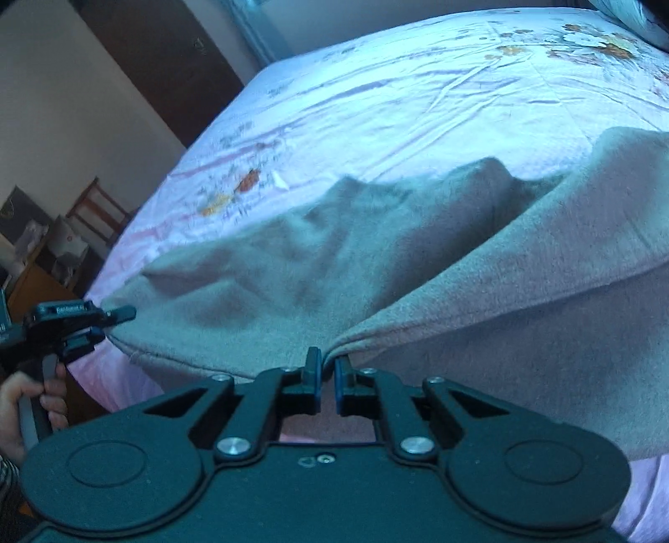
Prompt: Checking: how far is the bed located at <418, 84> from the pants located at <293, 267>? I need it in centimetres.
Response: roughly 42.3 centimeters

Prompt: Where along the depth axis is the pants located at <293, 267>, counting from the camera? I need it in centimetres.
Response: roughly 25.7 centimeters

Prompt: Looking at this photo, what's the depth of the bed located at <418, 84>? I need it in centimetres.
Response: roughly 44.0 centimeters

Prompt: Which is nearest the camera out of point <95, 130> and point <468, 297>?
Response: point <468, 297>

